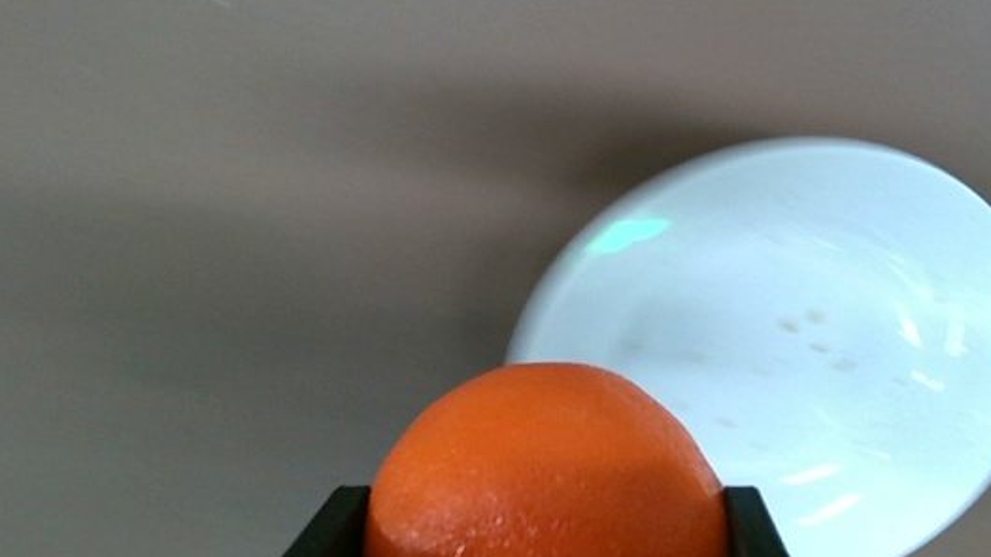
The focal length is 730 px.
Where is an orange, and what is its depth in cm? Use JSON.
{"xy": [546, 539], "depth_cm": 12.6}
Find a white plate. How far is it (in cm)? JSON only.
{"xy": [823, 303], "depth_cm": 32.0}
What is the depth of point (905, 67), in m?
0.29
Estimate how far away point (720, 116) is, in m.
0.29
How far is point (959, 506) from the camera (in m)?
0.34
